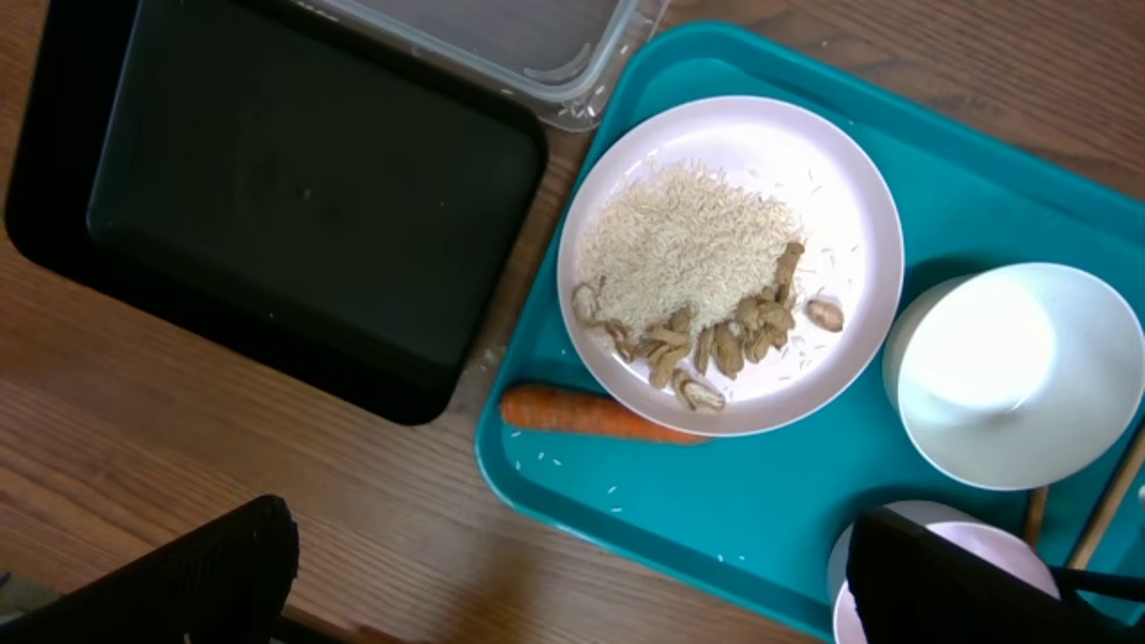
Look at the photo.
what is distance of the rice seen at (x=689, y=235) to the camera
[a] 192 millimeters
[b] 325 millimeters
[b]
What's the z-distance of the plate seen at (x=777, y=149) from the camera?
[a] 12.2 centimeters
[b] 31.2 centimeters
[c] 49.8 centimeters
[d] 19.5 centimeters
[b]
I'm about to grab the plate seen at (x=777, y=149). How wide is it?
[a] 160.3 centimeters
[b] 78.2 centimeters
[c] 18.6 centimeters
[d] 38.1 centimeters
[c]
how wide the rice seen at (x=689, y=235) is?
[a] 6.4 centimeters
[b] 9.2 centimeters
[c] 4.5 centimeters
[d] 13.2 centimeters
[b]
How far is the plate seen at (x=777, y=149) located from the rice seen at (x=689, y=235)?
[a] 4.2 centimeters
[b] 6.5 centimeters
[b]
